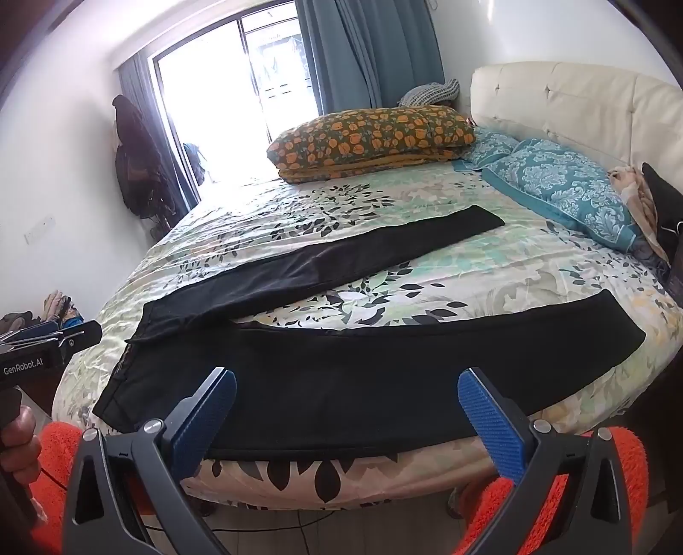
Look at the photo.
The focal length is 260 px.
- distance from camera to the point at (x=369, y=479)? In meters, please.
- It's roughly 0.226 m from the lens.
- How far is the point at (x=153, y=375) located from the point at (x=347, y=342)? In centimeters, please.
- Best guess: 34.2 cm.
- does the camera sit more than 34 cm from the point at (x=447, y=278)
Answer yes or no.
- yes
